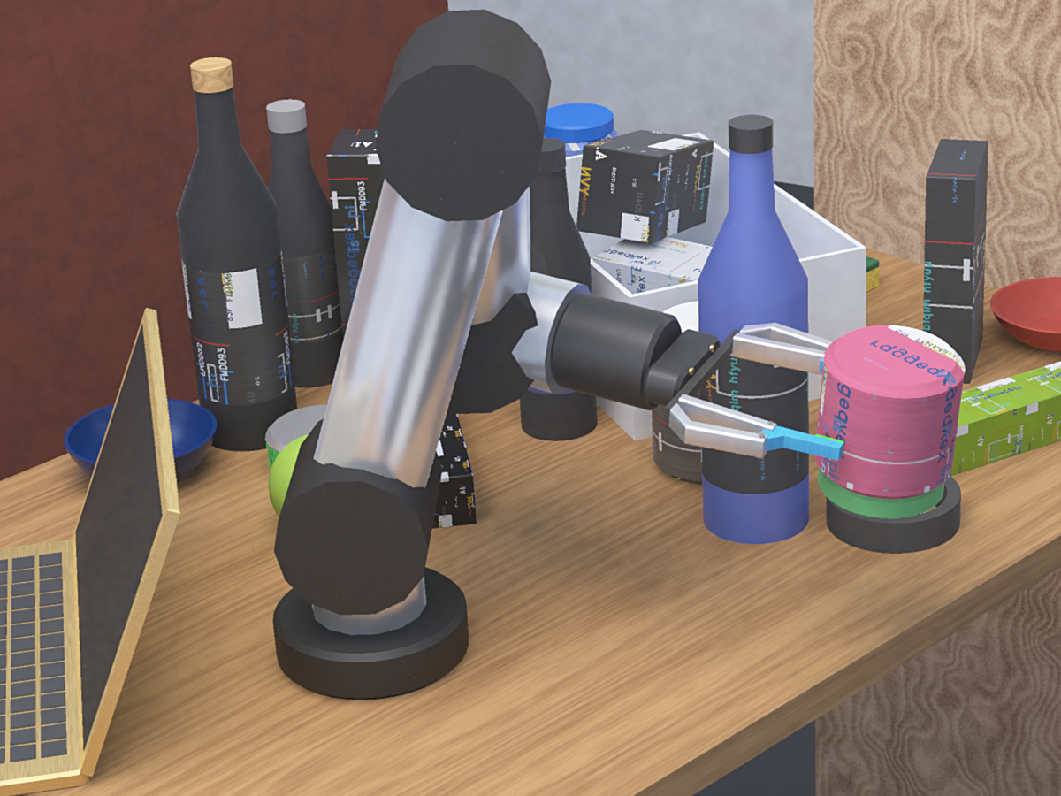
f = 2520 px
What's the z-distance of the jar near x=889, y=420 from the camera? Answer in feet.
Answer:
5.0 feet.
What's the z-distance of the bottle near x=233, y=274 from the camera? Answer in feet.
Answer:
6.2 feet.
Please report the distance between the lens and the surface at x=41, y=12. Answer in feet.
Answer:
7.4 feet.
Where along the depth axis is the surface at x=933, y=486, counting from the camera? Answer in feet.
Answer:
5.1 feet.
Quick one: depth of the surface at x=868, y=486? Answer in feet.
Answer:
5.1 feet.
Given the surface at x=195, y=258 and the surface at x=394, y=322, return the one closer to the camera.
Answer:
The surface at x=394, y=322.
